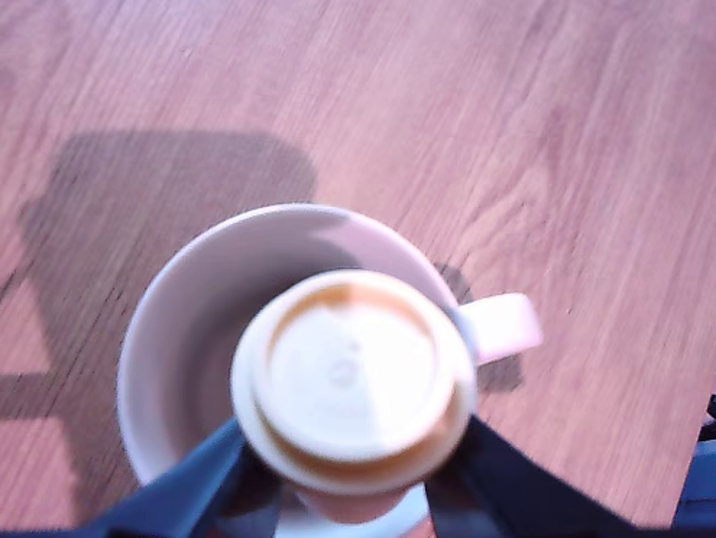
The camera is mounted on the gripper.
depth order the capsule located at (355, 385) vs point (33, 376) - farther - point (33, 376)
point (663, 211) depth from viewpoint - 26cm
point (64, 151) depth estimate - 24cm
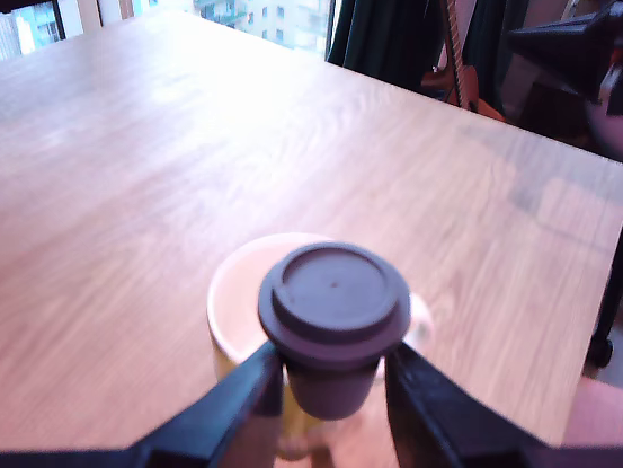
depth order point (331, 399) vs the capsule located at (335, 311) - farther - point (331, 399)
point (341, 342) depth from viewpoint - 9cm
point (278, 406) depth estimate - 12cm
